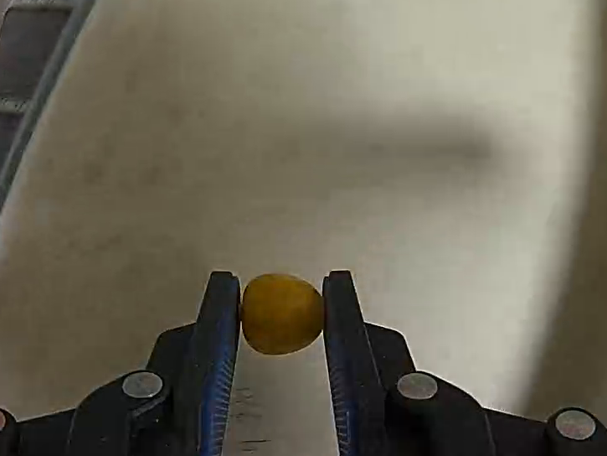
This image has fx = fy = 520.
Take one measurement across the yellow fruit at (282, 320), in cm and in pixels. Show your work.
Actual size ~ 1.9 cm
Endpoints: (282, 274), (282, 354)
Apparent size = 354 - 274 = 80 px
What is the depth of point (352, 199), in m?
0.163
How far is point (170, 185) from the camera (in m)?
0.164
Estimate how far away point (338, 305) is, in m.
0.105
